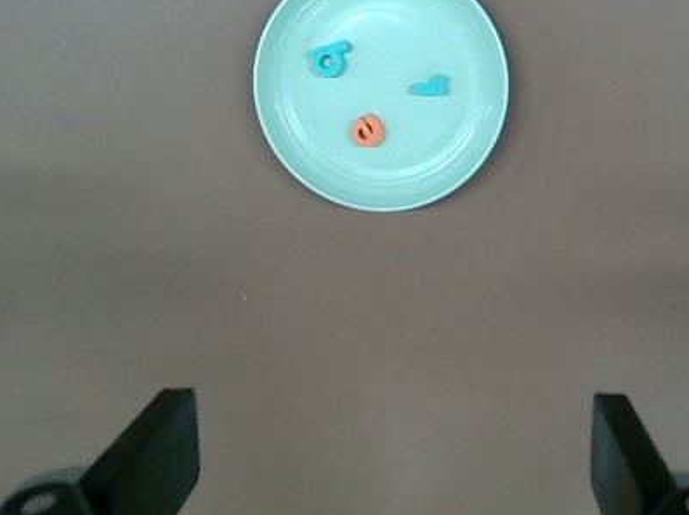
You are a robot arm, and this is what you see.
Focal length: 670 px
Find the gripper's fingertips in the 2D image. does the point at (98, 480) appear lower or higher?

lower

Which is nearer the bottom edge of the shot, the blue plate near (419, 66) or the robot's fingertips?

the robot's fingertips

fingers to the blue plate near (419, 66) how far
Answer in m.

0.398

